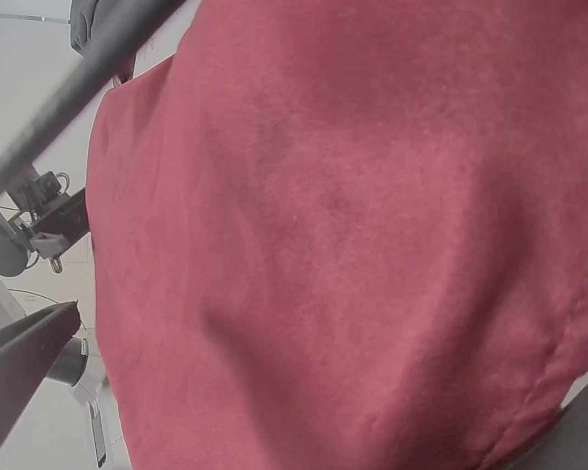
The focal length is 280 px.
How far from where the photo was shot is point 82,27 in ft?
1.068

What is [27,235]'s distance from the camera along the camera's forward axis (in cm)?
26.3

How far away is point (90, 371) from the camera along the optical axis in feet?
1.262

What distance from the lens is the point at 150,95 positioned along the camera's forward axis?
12.3 centimetres

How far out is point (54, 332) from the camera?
0.066 m

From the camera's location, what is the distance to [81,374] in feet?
1.250

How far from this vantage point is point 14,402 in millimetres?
43

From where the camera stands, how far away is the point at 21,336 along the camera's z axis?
0.164ft

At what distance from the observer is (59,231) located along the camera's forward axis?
0.807 feet
